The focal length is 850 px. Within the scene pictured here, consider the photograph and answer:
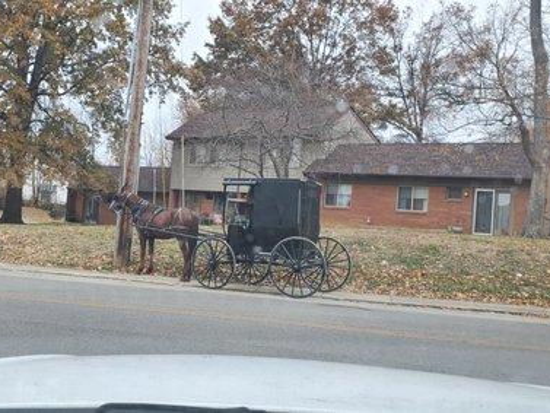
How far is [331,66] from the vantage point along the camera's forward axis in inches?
1818

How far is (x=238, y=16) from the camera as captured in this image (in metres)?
51.5

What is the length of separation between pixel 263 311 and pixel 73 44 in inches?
1001

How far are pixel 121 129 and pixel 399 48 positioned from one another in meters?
21.0

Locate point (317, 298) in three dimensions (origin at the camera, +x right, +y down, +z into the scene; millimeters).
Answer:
(773, 1683, 15700)

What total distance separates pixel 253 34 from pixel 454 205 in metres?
20.2

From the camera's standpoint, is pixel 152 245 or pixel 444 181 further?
pixel 444 181

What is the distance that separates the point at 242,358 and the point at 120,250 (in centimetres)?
1552

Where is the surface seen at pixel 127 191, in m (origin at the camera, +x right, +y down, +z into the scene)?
(-3.16, -0.31, 18.19)

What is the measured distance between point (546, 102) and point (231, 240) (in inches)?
533

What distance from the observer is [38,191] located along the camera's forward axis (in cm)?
7179

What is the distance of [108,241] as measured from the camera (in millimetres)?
21426

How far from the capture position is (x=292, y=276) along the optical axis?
53.5 ft

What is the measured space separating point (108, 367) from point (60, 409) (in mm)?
729

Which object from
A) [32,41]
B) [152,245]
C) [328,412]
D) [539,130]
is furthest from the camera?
[32,41]

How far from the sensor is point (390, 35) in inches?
2041

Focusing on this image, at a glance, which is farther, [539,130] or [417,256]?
[539,130]

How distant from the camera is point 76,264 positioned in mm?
19702

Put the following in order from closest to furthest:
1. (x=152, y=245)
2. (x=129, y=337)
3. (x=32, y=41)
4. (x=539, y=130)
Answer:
(x=129, y=337)
(x=152, y=245)
(x=539, y=130)
(x=32, y=41)

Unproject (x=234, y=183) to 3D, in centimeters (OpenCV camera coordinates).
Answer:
(-81, -46, 1684)

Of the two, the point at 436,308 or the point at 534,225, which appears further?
the point at 534,225

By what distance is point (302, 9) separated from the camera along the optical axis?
49.3 metres

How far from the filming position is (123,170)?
742 inches
